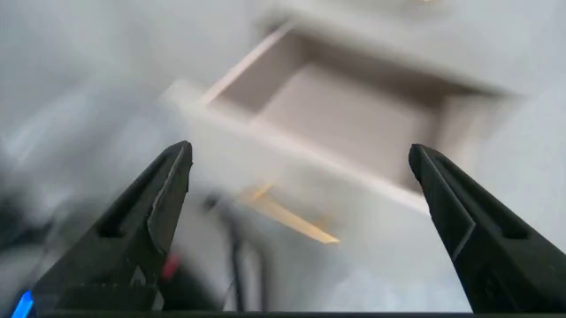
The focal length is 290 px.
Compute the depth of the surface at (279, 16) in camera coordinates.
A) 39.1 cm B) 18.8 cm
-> A)
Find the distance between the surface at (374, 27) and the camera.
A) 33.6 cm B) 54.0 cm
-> A)
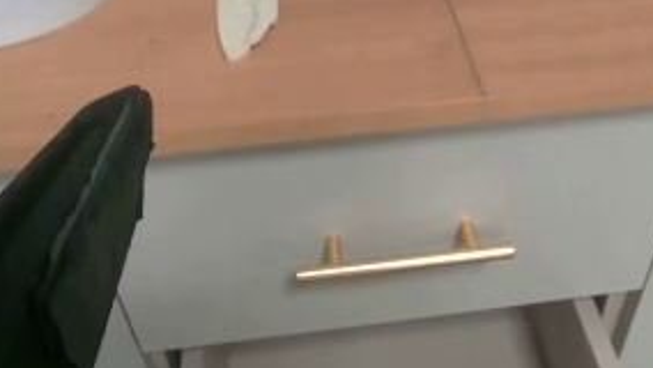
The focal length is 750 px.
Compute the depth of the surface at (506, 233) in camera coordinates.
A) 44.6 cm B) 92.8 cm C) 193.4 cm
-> A)
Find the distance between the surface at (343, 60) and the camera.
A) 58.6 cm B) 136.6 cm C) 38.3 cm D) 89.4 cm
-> C)
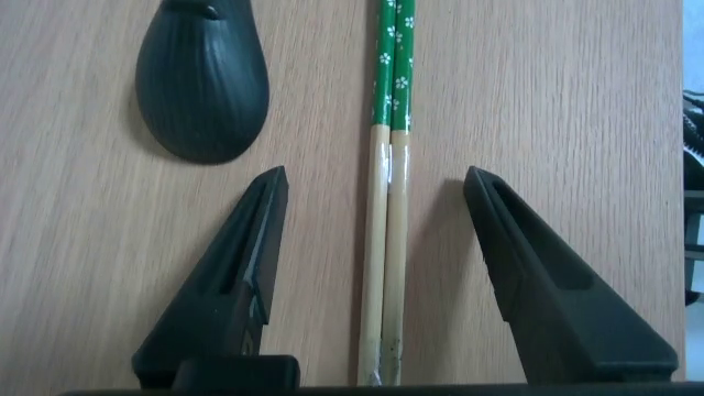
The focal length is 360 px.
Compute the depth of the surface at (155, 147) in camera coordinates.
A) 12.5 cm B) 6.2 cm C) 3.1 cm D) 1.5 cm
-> A)
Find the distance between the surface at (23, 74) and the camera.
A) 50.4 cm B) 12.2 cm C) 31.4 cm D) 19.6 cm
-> B)
